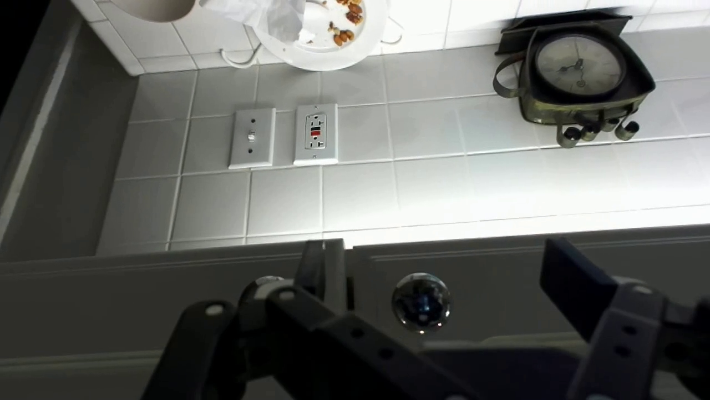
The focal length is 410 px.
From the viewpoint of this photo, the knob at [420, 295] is 21 centimeters away.
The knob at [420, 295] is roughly 3 centimeters across.
